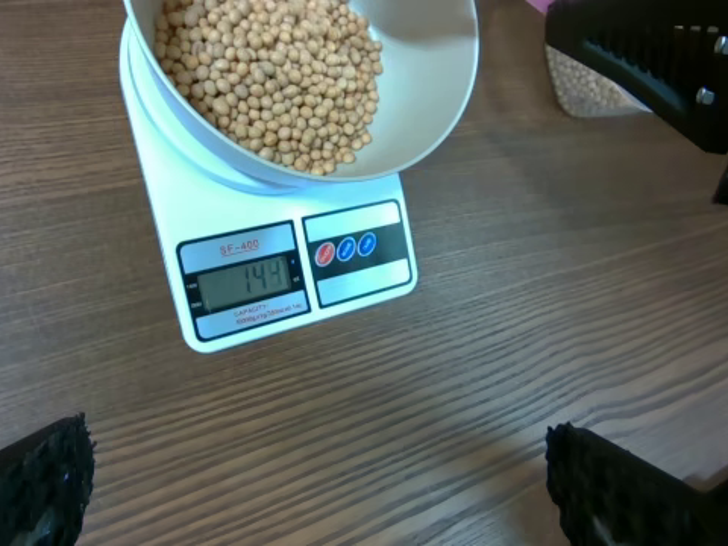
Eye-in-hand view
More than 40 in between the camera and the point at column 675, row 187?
Nope.
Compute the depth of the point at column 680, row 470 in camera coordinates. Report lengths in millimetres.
About 442 mm.
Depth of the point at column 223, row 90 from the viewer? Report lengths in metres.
About 0.23 m.
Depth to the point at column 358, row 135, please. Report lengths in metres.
About 0.28 m.
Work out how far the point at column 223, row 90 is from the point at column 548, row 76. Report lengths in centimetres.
About 30 cm.
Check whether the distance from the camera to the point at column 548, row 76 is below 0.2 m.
Nope.
